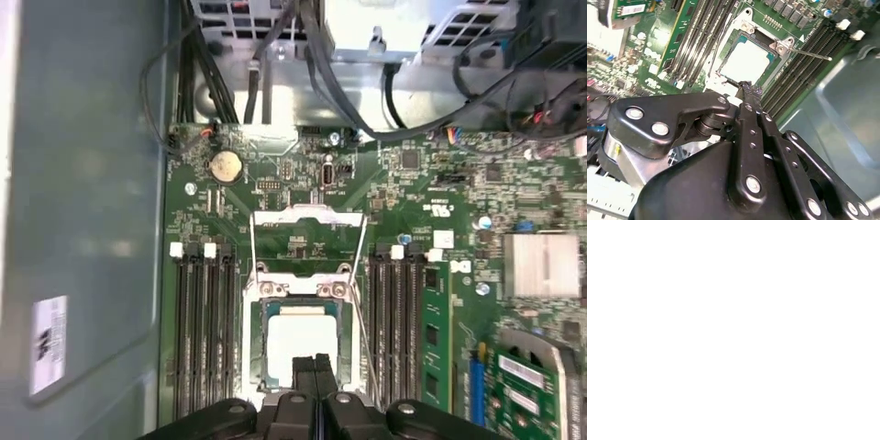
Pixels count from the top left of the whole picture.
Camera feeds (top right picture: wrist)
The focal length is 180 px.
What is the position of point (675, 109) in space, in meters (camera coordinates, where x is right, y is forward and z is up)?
(-0.027, 0.084, 0.000)

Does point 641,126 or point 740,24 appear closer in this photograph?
point 641,126

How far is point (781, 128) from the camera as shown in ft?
0.851

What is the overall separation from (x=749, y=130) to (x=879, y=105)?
123 mm

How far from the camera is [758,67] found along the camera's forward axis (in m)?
0.213

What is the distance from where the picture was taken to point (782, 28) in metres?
0.195

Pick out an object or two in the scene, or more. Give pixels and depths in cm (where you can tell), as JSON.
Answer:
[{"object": "cpu", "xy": [748, 62], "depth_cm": 21.0}, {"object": "locking lever", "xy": [812, 54]}]

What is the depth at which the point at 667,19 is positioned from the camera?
0.649ft

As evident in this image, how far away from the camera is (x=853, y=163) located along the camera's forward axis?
141mm

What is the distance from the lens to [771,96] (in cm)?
24.1

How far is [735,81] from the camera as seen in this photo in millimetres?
226

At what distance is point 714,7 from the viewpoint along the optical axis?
187 millimetres

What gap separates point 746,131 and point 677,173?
41 millimetres

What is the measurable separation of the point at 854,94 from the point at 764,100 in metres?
0.102

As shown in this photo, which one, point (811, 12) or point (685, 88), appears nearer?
point (811, 12)

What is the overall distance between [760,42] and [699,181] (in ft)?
0.583

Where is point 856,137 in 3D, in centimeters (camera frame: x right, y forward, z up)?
(10.3, 14.9, -2.4)

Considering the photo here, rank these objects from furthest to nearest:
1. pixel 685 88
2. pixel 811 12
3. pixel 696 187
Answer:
pixel 685 88 > pixel 811 12 > pixel 696 187
